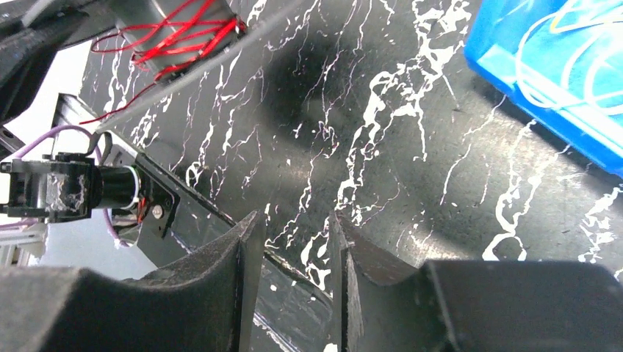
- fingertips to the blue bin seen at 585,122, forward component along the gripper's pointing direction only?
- 51 millimeters
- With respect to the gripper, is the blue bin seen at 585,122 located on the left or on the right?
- right
